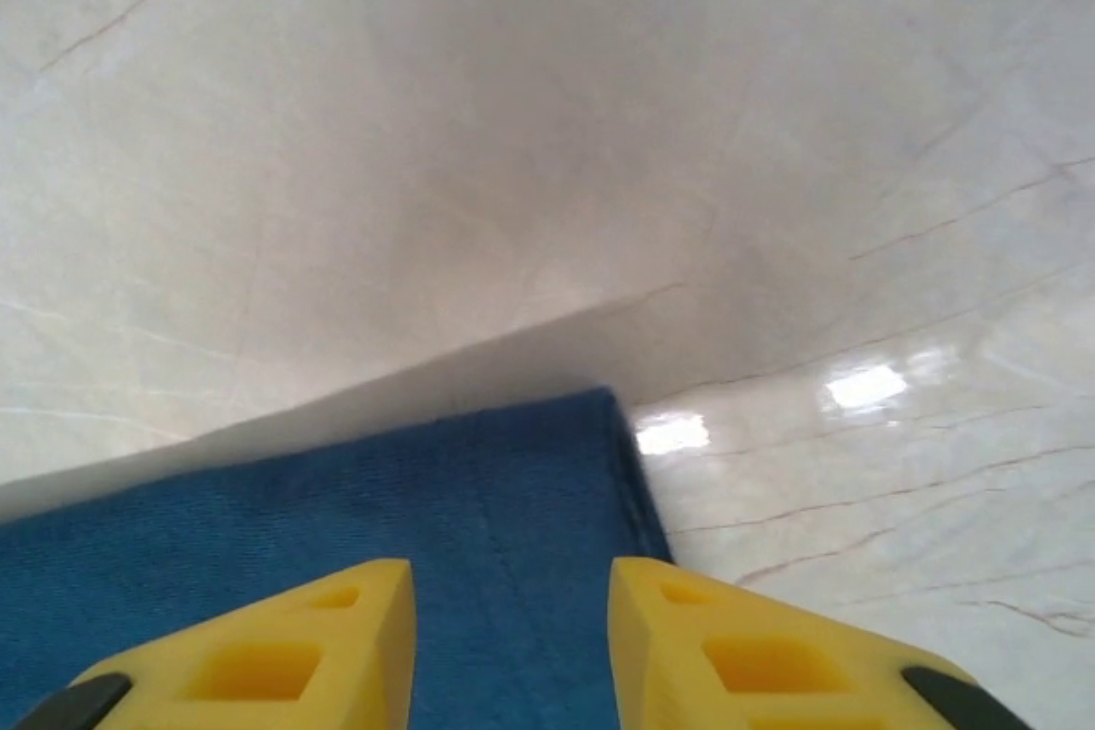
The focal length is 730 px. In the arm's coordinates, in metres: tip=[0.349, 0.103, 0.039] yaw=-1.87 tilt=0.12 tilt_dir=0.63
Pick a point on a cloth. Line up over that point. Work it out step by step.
Cloth: pixel (378, 506)
Going straight down, the gripper lands at: (522, 486)
Gap right in the image ≈ -0.024 m
Gap up in the image ≈ -0.005 m
Image right, in the arm's axes = (cos(yaw), sin(yaw)) = (cos(-1.87), sin(-1.87)) = (-0.295, -0.956)
Image up, in the arm's axes = (-sin(yaw), cos(yaw)) = (0.956, -0.295)
Move = gap right × image right + gap up × image up = -0.024 × (-0.295, -0.956) + (-0.005) × (0.956, -0.295) = (0.002, 0.024) m
New position = tip + move = (0.349, 0.103) + (0.002, 0.024) = (0.351, 0.127) m
Length of the move = √(0.002² + 0.024²) = 0.024 m
Already lined up (within 0.02 m)? 0.024 ≥ 0.02, so no
